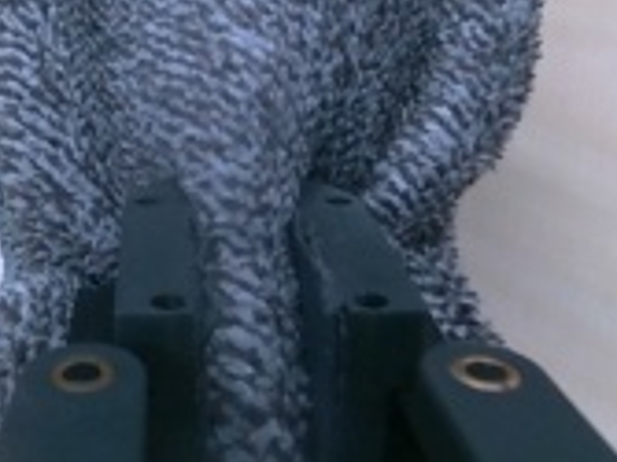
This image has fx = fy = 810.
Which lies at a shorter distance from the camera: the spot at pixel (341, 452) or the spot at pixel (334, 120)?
spot at pixel (341, 452)
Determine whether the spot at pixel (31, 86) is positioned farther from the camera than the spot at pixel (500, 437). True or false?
True
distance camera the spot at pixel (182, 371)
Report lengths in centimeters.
6.4
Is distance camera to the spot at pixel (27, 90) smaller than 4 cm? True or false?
False
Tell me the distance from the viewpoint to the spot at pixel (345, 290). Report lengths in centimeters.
7.0
